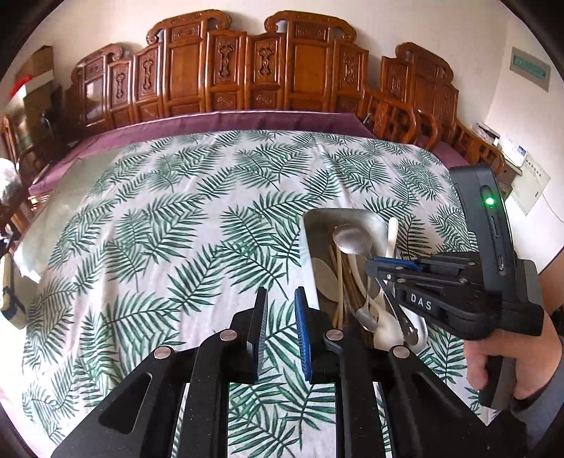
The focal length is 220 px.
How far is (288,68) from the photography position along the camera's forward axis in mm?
918

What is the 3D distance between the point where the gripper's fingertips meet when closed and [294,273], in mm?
157

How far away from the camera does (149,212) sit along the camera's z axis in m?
0.34

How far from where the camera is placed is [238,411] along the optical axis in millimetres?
171

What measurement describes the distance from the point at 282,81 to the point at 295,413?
4.308 ft

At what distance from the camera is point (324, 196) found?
1.297ft

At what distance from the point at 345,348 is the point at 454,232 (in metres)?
0.47

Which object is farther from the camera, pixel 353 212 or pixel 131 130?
pixel 131 130

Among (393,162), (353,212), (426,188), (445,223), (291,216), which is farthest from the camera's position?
(393,162)

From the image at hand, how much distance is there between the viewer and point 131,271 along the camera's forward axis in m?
0.26

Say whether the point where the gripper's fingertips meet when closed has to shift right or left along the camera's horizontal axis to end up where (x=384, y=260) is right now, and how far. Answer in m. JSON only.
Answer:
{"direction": "right", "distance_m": 0.107}

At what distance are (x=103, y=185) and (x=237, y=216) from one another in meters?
0.39

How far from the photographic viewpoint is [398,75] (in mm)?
916

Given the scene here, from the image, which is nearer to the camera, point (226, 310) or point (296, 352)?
point (296, 352)

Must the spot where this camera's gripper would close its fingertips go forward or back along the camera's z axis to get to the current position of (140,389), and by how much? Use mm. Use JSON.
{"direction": "back", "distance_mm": 80}

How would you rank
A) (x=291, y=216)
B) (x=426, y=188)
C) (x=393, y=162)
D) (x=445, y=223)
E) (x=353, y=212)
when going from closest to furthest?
(x=353, y=212)
(x=291, y=216)
(x=445, y=223)
(x=426, y=188)
(x=393, y=162)

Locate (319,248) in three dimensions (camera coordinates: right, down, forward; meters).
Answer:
(0.054, 0.013, 0.308)

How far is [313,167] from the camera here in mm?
457

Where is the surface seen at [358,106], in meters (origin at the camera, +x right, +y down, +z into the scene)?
(0.455, -0.790, 1.057)

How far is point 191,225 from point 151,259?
85 millimetres

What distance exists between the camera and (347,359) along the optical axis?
0.07 meters

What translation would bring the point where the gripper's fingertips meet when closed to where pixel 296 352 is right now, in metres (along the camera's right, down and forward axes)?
(0.017, 0.091, 0.090)

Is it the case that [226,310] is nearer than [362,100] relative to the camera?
Yes

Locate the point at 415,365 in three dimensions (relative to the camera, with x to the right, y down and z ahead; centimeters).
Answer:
(5.1, 4.8, 6.1)

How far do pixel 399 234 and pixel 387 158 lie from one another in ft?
1.01

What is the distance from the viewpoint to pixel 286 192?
0.39 meters

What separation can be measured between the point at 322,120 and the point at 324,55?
0.44m
